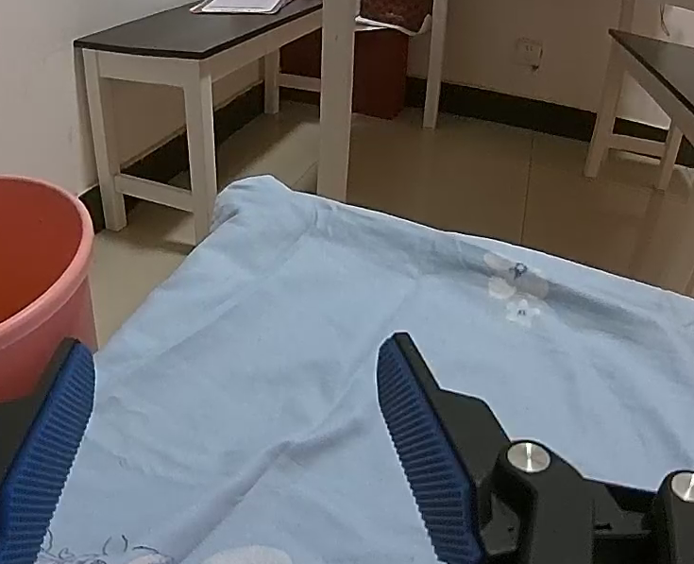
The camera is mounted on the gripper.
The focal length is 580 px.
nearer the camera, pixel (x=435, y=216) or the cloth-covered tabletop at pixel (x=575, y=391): The cloth-covered tabletop at pixel (x=575, y=391).
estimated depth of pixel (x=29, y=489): 3.0 inches.
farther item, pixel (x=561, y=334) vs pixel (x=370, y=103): Pixel (x=370, y=103).
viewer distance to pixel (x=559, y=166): 67.5 inches.
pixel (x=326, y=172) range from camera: 37.0 inches.
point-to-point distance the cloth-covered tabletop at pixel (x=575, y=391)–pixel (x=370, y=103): 67.5 inches.
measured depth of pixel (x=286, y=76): 75.2 inches.
